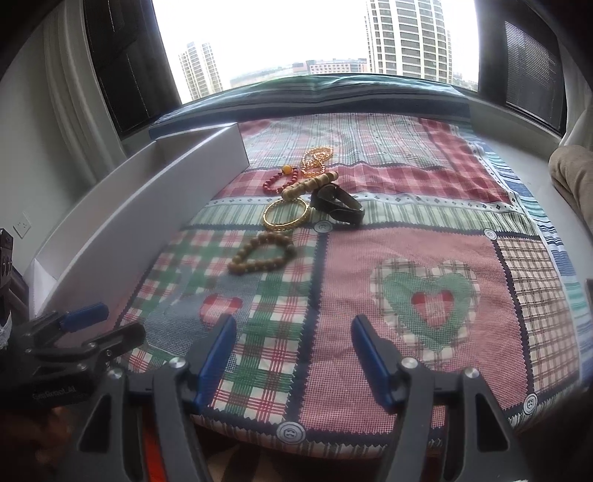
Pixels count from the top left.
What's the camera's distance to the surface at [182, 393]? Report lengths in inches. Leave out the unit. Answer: 2.4
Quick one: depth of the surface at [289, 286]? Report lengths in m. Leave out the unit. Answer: 0.233
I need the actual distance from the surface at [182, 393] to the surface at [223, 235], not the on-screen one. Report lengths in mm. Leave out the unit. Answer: 263
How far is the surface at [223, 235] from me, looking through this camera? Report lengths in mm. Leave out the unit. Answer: 307
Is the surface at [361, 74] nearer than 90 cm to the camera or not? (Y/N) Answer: Y.
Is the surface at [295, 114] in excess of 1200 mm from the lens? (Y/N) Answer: N.
